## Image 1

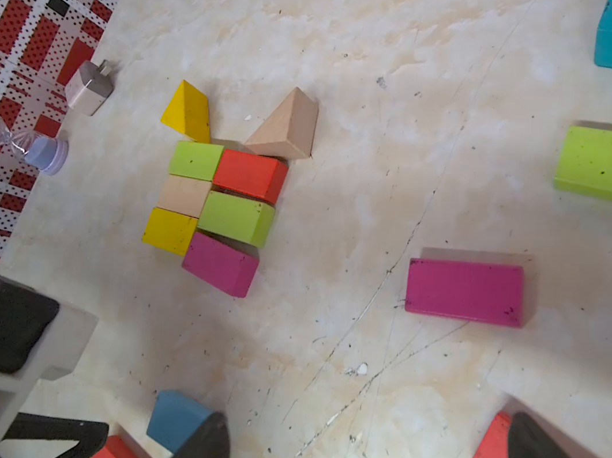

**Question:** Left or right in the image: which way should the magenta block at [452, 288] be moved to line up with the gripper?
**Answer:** Left.

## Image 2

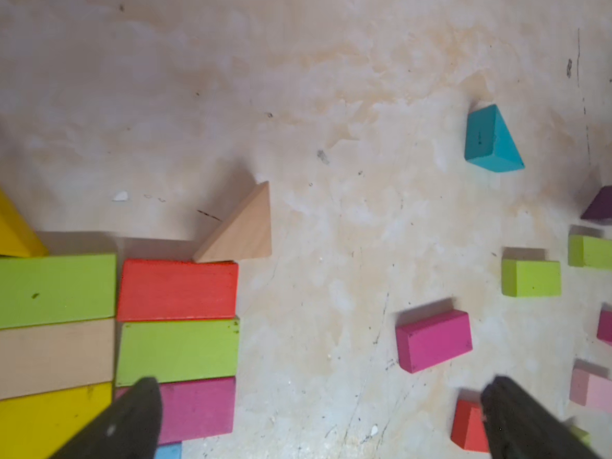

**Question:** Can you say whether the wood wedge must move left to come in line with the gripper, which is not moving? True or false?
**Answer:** False.

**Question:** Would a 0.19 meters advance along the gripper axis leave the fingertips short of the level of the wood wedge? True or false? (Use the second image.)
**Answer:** False.

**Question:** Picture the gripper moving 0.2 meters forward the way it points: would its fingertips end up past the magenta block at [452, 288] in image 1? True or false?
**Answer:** True.

